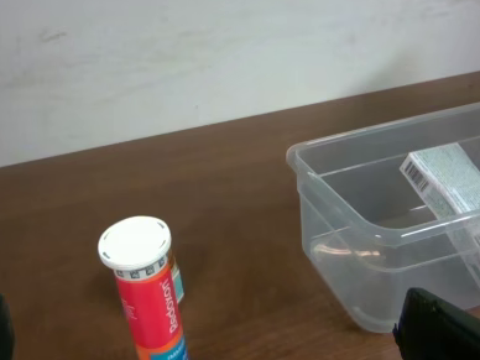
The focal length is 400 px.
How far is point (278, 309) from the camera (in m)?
0.31
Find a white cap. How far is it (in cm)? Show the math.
Pixel: (135, 241)
Opposite edges: (99, 254), (168, 231)
Apparent span = √((168 − 99)² + (254 − 231)²) = 73 px
Actual span ≈ 3.2 cm
Depth = focal length × actual span / apparent span = 400 × 3.2 / 73 = 17.5 cm
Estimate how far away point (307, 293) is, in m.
0.32
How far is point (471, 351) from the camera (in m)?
0.07
